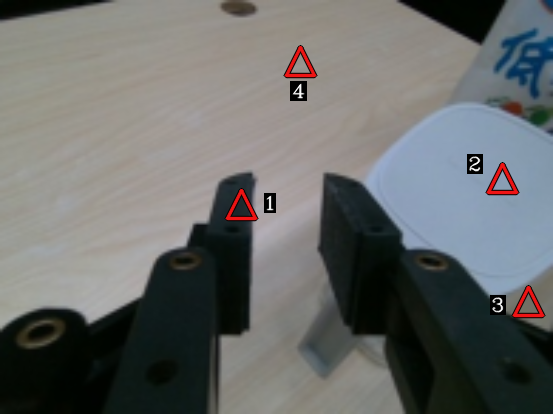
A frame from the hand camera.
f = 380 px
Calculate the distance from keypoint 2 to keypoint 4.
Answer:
approx. 32.6 centimeters
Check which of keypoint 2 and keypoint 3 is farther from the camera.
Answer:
keypoint 3
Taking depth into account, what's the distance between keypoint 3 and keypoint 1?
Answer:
approx. 27.3 centimeters
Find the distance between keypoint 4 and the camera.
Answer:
approx. 43.7 centimeters
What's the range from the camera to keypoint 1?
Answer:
approx. 9.5 centimeters
